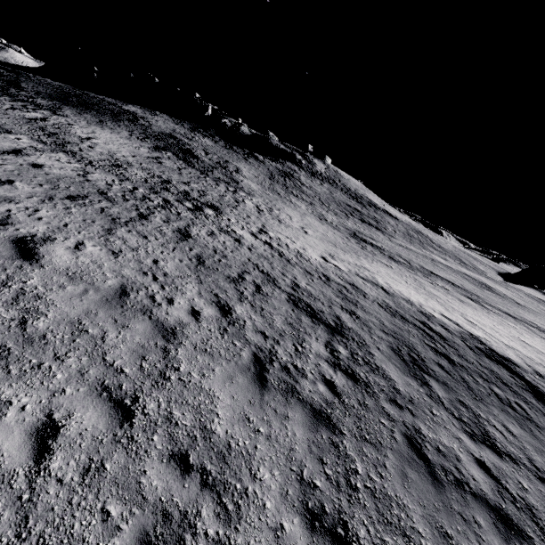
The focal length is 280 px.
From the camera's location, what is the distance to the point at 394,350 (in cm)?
1042

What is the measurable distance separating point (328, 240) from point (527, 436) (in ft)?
65.0

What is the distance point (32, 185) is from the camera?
38.6 ft

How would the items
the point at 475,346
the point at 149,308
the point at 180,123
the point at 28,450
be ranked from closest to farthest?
1. the point at 28,450
2. the point at 149,308
3. the point at 475,346
4. the point at 180,123

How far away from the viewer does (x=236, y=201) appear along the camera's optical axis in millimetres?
26455

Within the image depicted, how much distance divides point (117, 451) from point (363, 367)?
6783mm

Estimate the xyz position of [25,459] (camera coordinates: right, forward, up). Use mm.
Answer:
(-3305, 3813, -2499)

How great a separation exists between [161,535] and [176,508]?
1.08ft

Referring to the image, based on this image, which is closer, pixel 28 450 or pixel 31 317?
pixel 28 450

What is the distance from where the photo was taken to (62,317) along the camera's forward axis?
6107 millimetres

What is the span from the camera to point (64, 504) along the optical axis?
3.57m

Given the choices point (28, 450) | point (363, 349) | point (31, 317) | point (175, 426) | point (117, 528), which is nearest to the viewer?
point (117, 528)

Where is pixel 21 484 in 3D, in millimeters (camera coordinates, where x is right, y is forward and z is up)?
(-3150, 3578, -2673)

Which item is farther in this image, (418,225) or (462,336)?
(418,225)

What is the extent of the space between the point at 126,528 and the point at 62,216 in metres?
10.1

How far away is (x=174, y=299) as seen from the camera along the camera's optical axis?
817 cm

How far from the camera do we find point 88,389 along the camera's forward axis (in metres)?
4.96

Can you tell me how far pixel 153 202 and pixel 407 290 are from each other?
1728cm

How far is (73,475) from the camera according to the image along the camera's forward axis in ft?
12.6

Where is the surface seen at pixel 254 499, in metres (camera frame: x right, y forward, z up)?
(-0.28, 4.43, -3.56)

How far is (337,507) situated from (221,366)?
3.41 m

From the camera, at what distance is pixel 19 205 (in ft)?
31.8

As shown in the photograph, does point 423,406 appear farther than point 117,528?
Yes
